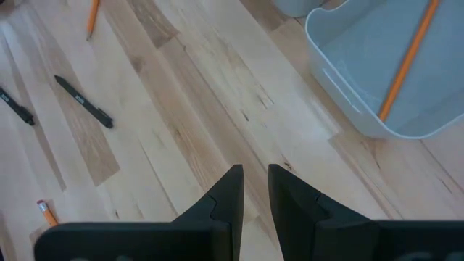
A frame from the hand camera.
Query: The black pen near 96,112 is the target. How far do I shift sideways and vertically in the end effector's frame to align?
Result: It's 208 millimetres left and 36 millimetres down in the gripper's frame.
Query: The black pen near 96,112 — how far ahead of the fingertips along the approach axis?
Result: The black pen near 96,112 is 231 millimetres ahead.
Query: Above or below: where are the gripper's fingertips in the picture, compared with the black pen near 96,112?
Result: The gripper's fingertips appear below the black pen near 96,112 in the picture.
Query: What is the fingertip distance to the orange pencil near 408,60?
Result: It measures 247 millimetres.
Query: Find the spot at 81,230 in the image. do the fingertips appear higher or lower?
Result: The fingertips are higher in the image.
